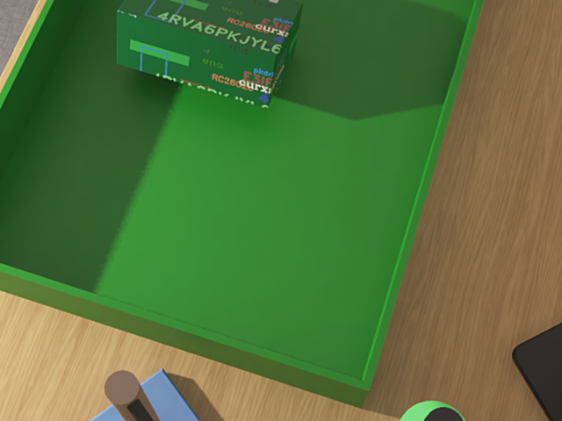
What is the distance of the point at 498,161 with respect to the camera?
96.1 cm

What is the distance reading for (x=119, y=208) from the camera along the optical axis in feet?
3.058

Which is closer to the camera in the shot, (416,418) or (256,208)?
(416,418)

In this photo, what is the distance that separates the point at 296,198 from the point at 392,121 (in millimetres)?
128

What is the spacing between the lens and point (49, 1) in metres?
0.935

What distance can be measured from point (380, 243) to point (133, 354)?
0.829 ft

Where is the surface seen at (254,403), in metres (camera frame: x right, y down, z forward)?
(-0.024, 0.172, 0.866)

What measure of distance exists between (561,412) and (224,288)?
1.054 feet

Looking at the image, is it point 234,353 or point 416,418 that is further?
point 234,353

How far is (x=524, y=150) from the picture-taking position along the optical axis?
0.966 meters

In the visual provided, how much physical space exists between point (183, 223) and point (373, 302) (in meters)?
0.194

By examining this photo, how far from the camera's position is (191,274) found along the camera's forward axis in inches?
35.75

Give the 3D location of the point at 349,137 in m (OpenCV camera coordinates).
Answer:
(0.068, -0.073, 0.965)

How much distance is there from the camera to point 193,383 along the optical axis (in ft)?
2.862

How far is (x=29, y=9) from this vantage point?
2100 mm

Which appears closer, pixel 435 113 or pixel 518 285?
pixel 518 285

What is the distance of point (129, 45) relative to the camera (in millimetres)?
931
